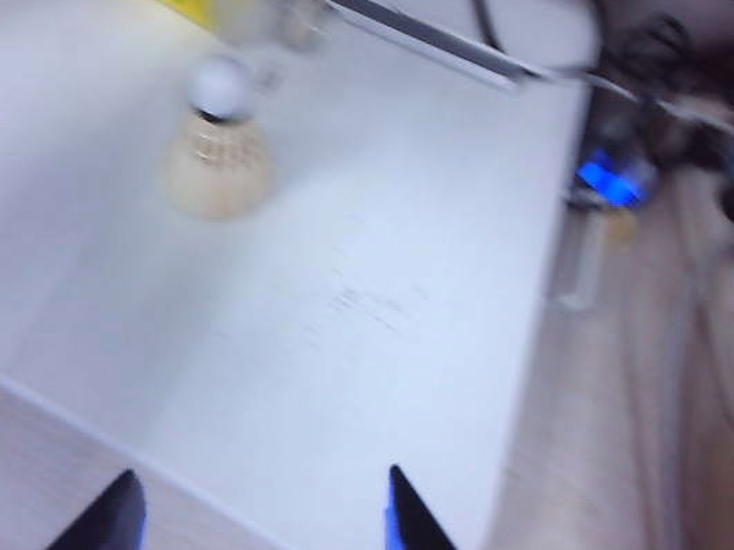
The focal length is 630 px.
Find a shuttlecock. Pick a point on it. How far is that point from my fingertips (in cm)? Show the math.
Where the fingertips would meet: at (269, 476), depth ≈ 9.6 cm
Shuttlecock: at (217, 172), depth ≈ 31.7 cm
Ahead = object depth − fingertip depth = 31.7 − 9.6 = 22.1 cm
Right of the fingertips ≈ -4.7 cm
Down from the fingertips ≈ -6.7 cm
Distance = √(ahead² + right² + down²) = √(22.1² + (-4.7)² + (-6.7)²) = 23.6 cm
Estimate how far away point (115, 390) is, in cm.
28.3
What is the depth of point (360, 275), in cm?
33.2
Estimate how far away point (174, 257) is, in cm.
31.9
